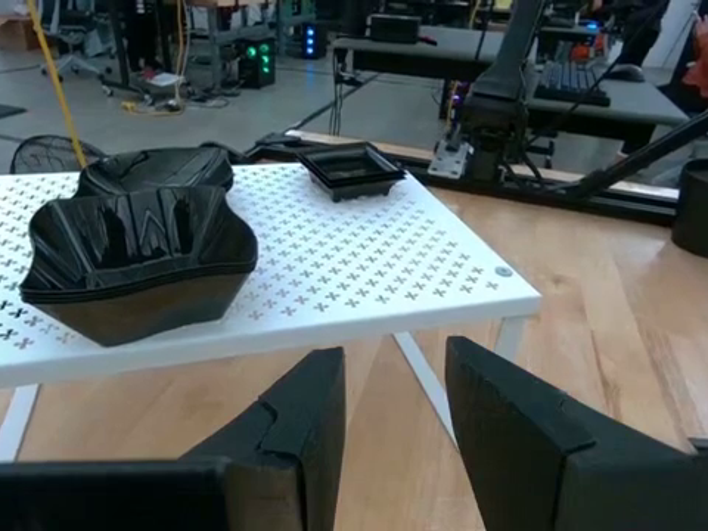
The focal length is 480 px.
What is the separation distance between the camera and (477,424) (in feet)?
0.279

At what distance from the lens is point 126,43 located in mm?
4067

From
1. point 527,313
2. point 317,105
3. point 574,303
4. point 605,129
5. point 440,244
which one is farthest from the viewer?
point 317,105

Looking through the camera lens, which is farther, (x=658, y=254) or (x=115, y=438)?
(x=658, y=254)

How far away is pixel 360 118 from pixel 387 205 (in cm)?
322.8

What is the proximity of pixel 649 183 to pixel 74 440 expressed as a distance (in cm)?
83.5

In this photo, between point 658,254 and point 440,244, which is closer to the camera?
point 440,244

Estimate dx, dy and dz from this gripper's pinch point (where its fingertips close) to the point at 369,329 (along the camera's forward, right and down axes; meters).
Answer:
(0.123, -0.001, 0.011)

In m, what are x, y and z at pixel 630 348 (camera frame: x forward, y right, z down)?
(0.442, 0.256, 0.077)

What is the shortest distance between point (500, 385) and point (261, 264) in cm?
19.9

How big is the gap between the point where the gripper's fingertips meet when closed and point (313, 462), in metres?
0.047

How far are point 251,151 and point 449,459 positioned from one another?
23.74 inches

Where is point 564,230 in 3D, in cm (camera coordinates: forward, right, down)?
(64.5, 28.3, -4.7)

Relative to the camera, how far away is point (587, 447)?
0.192 ft

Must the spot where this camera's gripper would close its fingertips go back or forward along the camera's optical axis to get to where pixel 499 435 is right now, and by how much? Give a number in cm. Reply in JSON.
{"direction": "back", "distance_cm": 3.3}

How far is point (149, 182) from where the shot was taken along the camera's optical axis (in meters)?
0.289

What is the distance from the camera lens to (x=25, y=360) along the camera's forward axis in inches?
7.37

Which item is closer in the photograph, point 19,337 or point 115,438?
point 19,337

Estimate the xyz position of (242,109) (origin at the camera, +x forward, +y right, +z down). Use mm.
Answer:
(3903, -914, -1276)

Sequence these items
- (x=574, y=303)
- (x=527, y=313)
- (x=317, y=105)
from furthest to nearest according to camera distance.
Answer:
(x=317, y=105)
(x=574, y=303)
(x=527, y=313)

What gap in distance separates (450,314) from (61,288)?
0.175 metres

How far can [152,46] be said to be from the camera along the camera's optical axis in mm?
4172

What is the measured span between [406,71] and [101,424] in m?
1.048

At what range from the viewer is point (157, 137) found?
3206 mm

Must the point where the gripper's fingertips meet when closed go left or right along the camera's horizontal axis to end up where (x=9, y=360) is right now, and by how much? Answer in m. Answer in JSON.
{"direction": "left", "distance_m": 0.146}

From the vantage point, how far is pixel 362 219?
1.057 feet

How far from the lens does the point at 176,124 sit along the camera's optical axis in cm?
346.8
